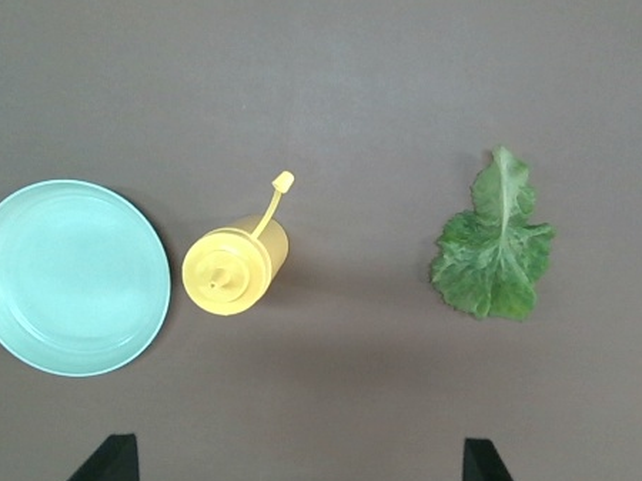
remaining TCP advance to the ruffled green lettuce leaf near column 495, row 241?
approx. 386 mm
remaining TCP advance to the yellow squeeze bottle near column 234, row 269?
approx. 235 mm
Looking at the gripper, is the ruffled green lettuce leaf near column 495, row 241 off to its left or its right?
right
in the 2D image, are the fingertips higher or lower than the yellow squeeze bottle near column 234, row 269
lower
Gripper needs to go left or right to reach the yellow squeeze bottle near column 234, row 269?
left
